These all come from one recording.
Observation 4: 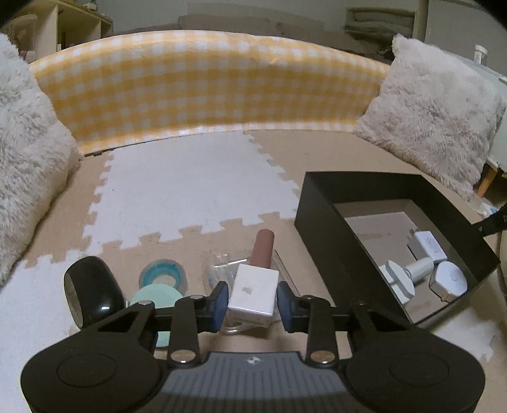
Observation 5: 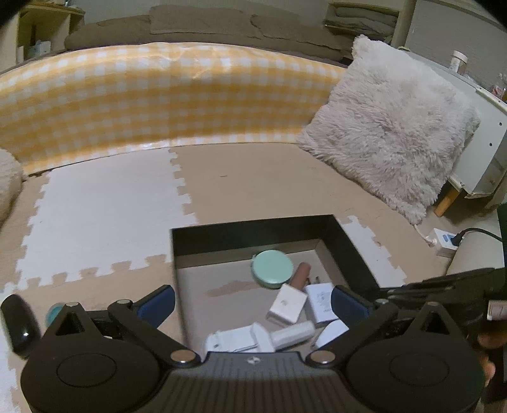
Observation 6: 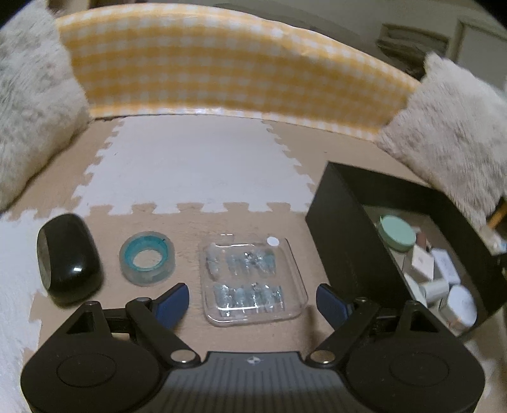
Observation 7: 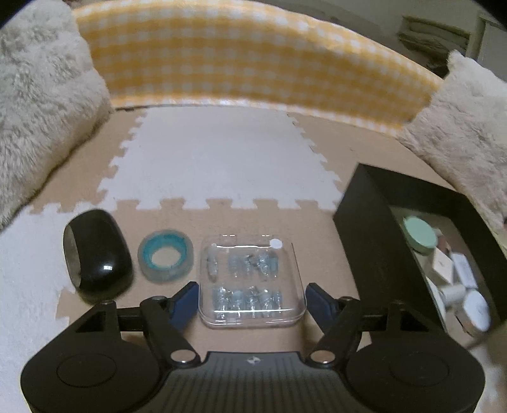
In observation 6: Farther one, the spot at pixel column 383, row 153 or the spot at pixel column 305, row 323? spot at pixel column 383, row 153
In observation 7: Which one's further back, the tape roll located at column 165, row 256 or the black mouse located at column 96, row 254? tape roll
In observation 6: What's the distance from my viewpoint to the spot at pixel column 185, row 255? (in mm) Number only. 182
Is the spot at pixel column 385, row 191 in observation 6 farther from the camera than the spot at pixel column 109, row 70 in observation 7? No
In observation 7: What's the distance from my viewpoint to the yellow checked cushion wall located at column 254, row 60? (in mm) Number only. 345
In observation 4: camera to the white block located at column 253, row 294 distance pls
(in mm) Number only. 146
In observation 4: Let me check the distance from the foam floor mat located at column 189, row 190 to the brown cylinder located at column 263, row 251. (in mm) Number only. 171
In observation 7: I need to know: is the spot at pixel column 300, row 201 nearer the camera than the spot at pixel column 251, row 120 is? Yes
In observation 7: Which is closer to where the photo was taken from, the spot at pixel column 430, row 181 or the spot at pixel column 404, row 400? spot at pixel column 404, row 400
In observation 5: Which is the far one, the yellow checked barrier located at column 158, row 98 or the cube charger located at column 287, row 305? yellow checked barrier
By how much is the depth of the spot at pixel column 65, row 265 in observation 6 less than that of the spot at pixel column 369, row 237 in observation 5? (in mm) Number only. 255
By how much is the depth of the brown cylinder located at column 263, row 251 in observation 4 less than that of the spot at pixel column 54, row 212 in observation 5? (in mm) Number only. 107
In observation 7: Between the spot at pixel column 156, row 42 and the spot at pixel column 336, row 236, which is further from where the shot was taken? spot at pixel column 156, row 42
